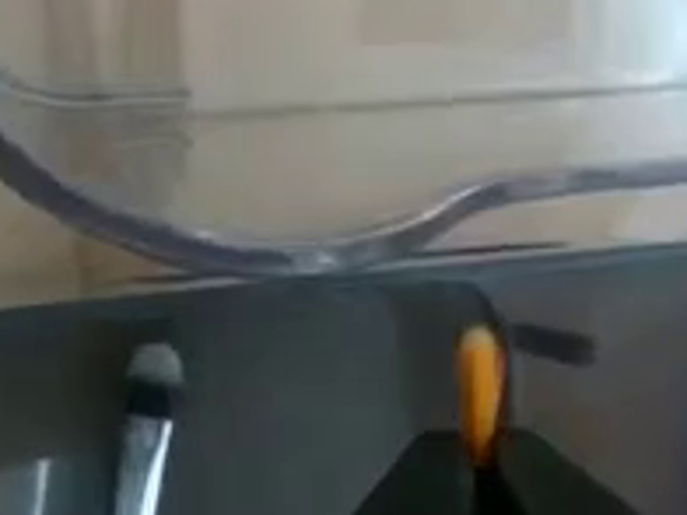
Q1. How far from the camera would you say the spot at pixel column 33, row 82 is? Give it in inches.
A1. 6.8 inches

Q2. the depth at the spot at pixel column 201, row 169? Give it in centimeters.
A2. 18.6 centimeters

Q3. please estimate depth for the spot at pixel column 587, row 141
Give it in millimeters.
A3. 218 millimeters

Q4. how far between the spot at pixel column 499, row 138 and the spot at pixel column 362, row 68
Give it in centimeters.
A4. 3.0 centimeters

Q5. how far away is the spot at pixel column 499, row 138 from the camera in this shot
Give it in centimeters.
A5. 20.9 centimeters

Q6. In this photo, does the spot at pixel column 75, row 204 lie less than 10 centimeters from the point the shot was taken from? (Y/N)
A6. N

